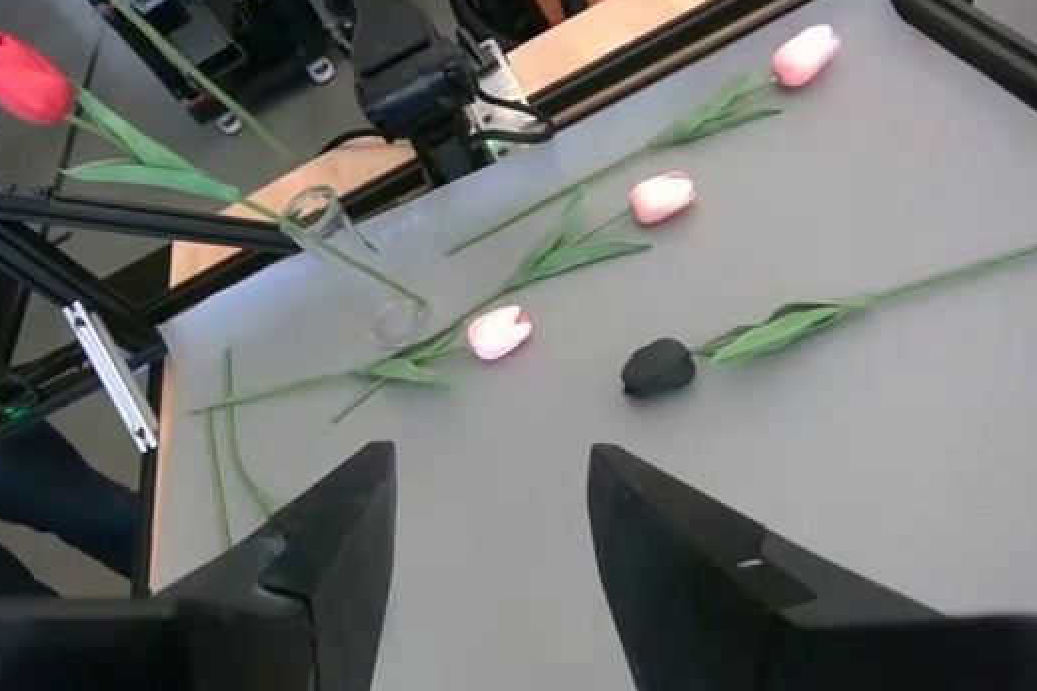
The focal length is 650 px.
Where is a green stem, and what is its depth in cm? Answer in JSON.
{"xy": [1030, 250], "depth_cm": 36.9}
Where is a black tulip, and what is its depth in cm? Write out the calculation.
Position in the image: (658, 372)
Opposite edges: (624, 378), (690, 356)
Apparent size = √((690 − 624)² + (378 − 356)²) = 70 px
Actual size ≈ 4.3 cm
Depth = focal length × actual size / apparent size = 650 × 4.3 / 70 = 39.9 cm
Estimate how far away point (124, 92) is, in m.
3.190
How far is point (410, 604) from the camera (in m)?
0.418
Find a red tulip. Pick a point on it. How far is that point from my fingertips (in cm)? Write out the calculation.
Where the fingertips would meet: pixel (499, 464), depth ≈ 10.9 cm
Red tulip: pixel (14, 72), depth ≈ 32.0 cm
Forward = object depth − fingertip depth = 32.0 − 10.9 = 21.1 cm
Right of the fingertips ≈ -22.1 cm
Down from the fingertips ≈ -15.9 cm
Distance = √(forward² + right² + down²) = √(21.1² + (-22.1)² + (-15.9)²) = 34.4 cm
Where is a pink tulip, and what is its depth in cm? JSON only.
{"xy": [804, 52], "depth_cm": 48.1}
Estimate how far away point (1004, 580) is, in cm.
30.2
